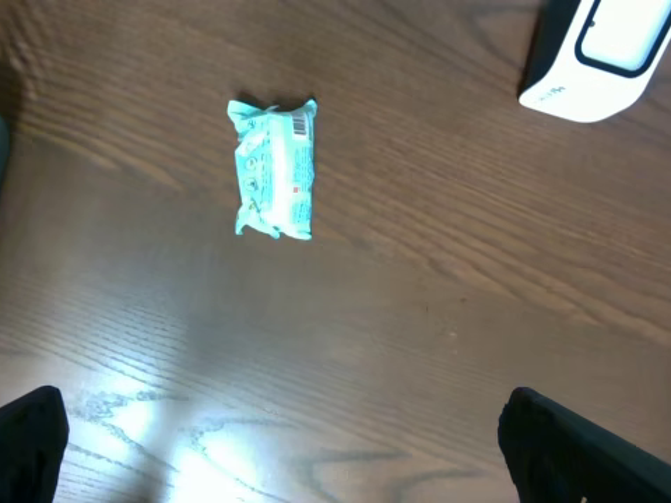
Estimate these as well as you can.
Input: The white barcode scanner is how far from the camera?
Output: Somewhere near 376 millimeters.
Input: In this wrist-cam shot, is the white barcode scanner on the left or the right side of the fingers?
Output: The white barcode scanner? right.
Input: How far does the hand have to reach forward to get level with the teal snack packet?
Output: Roughly 308 millimeters.
